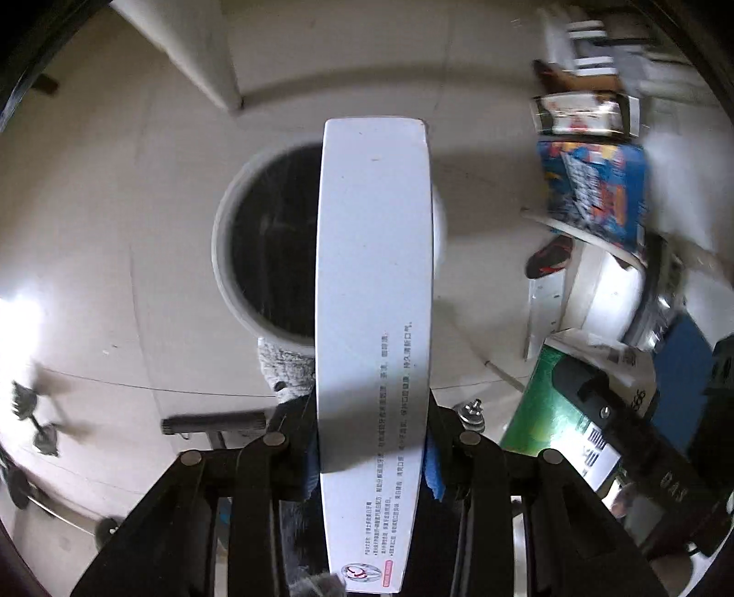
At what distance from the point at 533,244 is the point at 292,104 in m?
0.69

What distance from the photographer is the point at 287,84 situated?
0.37 meters

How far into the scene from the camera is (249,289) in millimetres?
286

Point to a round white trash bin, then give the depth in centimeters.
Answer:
(239,248), 26.2 centimeters

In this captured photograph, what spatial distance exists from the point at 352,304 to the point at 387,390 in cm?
2.9

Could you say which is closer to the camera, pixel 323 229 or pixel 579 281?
pixel 323 229

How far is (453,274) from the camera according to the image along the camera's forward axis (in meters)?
0.63

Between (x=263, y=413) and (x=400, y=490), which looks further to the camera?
(x=263, y=413)

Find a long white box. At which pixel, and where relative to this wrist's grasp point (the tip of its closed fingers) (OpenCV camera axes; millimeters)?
(374,294), offset (2, -40, -47)

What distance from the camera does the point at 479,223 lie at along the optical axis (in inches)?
23.55

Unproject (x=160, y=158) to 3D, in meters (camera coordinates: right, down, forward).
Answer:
(-0.385, -0.286, 0.355)

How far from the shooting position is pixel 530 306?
761 mm

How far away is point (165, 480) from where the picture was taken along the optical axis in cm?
5.2

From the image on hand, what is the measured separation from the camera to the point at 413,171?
8.0 cm

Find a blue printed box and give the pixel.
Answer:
(597,188)

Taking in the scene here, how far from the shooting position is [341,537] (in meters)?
0.09

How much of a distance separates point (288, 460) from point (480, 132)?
2.260 feet

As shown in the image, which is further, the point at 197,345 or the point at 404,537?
the point at 197,345

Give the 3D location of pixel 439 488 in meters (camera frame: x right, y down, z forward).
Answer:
(0.021, 0.052, 0.070)

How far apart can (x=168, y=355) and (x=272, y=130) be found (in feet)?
1.69

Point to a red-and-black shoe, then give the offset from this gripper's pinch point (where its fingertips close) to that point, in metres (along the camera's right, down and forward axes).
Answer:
(548,260), offset (0.542, -0.191, 0.572)
